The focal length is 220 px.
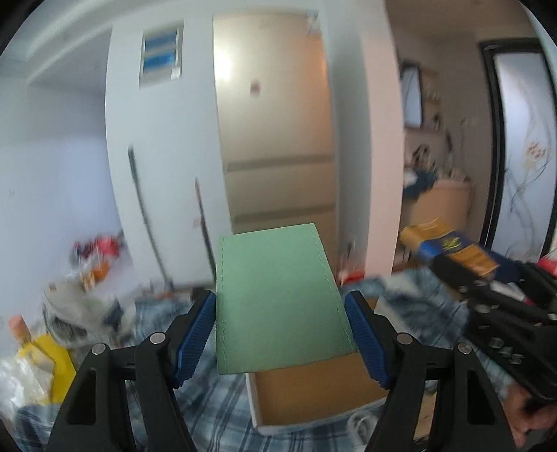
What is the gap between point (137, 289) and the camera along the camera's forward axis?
1720mm

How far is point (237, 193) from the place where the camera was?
101.1cm

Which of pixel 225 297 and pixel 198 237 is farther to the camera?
pixel 198 237

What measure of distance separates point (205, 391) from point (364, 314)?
0.952 ft

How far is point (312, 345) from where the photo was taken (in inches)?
3.83

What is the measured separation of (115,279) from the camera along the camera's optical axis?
1862mm

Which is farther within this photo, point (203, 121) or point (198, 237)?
point (198, 237)

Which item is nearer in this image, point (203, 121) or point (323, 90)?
point (323, 90)

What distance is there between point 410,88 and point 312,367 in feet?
7.18

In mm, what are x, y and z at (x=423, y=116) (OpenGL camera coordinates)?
(1253, 976, -1471)

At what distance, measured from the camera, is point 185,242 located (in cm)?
158.0

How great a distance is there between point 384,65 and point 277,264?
54.68 inches

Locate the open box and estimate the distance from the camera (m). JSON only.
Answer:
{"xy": [318, 396], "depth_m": 0.236}

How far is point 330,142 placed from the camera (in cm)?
99.1

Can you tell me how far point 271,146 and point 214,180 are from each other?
64.8 cm

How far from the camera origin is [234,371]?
90 mm

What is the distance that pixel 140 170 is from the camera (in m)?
1.35

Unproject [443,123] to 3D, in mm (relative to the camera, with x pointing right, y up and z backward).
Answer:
(1536, 981, -1500)
